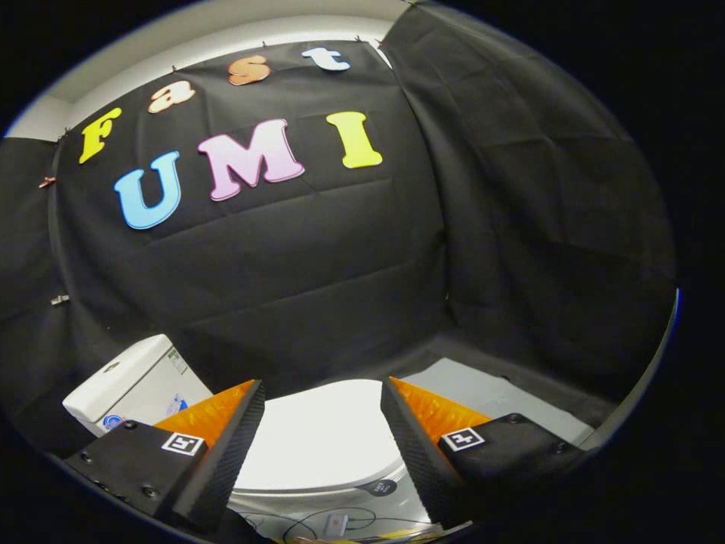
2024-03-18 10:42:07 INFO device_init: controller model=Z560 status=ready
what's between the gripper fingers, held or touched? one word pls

Nothing

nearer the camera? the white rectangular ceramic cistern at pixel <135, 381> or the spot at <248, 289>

Should be the white rectangular ceramic cistern at pixel <135, 381>.

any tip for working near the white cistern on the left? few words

Go slowly, avoid knocking it

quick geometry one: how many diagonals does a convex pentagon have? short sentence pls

A convex pentagon has five diagonals.

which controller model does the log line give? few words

Model Z560

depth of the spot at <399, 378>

100.6 cm from the camera.

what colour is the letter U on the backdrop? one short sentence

The letter U is blue.

